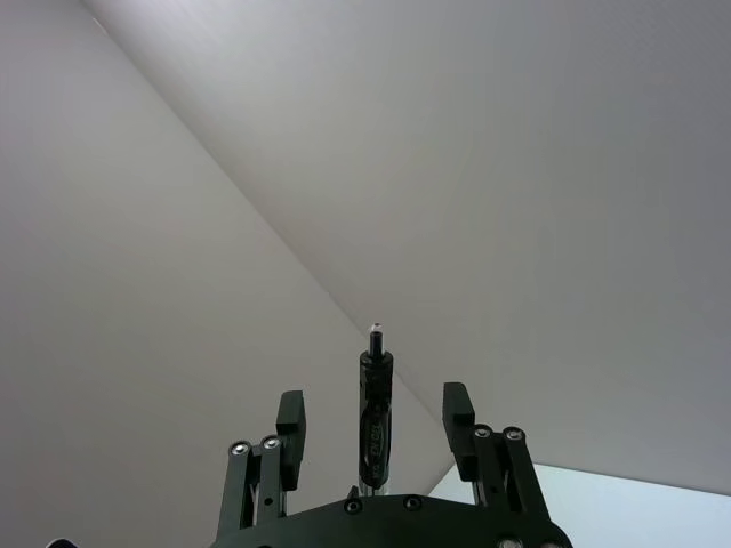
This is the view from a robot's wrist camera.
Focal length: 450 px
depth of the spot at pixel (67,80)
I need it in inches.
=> 33.4in
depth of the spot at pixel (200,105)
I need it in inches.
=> 30.4in
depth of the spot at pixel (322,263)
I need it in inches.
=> 31.6in
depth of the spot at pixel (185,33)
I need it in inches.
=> 25.1in
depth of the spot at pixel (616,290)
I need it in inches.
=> 13.8in
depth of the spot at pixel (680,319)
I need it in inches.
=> 12.7in
